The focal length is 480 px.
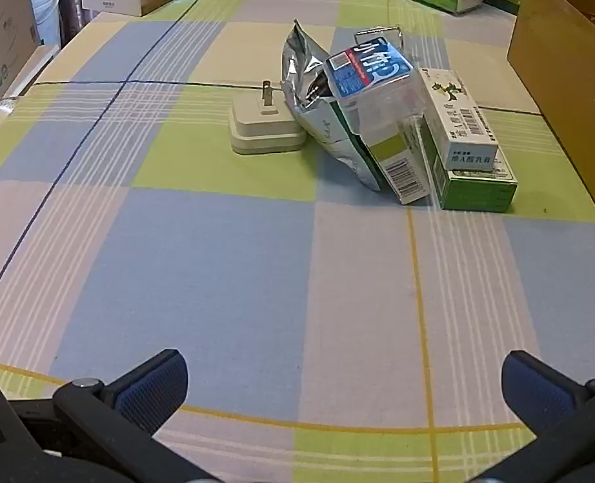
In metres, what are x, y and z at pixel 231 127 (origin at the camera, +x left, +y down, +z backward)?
(0.057, -0.096, -0.398)

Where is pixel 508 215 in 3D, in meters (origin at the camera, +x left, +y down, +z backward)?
(-0.165, -0.021, -0.354)

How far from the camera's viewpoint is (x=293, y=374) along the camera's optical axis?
262mm

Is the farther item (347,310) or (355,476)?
(347,310)

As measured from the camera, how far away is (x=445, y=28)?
61.3 centimetres

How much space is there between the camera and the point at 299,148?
0.401 m

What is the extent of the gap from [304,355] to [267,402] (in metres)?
0.036

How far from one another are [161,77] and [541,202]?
402mm

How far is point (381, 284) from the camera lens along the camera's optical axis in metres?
0.306

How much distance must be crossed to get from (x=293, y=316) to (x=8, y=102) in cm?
103.3

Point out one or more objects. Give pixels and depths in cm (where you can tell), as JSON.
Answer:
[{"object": "crumpled silver pouch", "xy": [313, 84]}, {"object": "clear plastic case", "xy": [370, 75]}, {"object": "checked counter", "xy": [201, 278], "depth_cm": 30.7}, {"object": "white charger plug", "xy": [265, 126], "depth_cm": 38.6}, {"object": "green box", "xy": [475, 186], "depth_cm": 33.8}, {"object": "white medicine box", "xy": [457, 117], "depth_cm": 34.7}]

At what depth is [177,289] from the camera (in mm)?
300

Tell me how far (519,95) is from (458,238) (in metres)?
0.269

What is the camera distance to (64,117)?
0.441m

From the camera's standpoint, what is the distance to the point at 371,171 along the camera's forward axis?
1.145 ft

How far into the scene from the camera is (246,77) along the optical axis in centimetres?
49.2

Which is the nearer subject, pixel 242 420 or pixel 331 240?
pixel 242 420

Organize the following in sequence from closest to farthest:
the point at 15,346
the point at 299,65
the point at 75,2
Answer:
the point at 15,346 → the point at 299,65 → the point at 75,2
